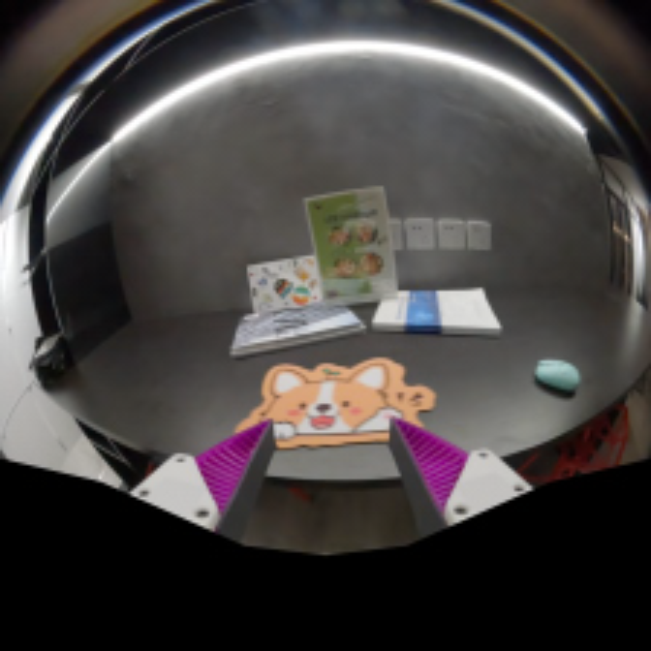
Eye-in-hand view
camera-to-point column 242, row 196 distance - 76.7 cm.
distance camera to point column 434, row 329 - 57.4 cm.
measured distance point column 271, row 207 to point column 201, row 268 - 36.9 cm.
camera depth of point column 332, row 370 - 49.1 cm.
point column 271, row 207 range from camera - 77.6 cm.
estimated depth of point column 411, row 187 - 69.1 cm.
measured distance point column 242, row 196 to point column 332, row 370 - 67.2 cm.
